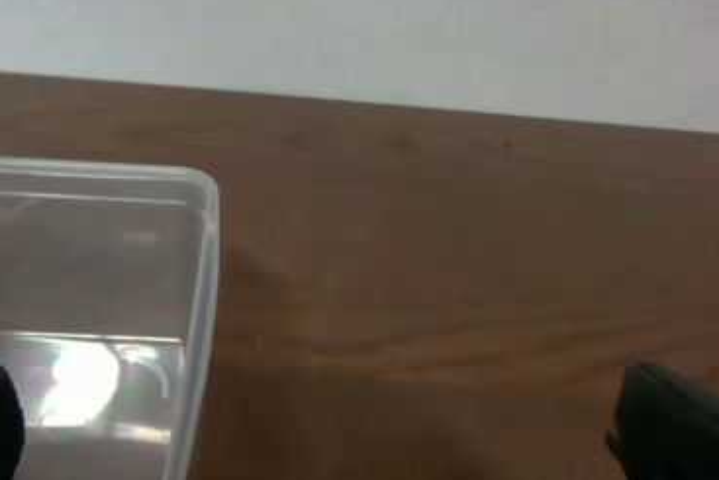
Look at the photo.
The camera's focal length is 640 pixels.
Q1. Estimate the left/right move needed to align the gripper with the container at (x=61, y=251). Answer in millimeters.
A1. 116 left

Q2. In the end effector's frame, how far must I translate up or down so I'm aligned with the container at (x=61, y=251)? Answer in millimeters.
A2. 82 down

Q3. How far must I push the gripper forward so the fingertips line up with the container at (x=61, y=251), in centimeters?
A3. 18.5

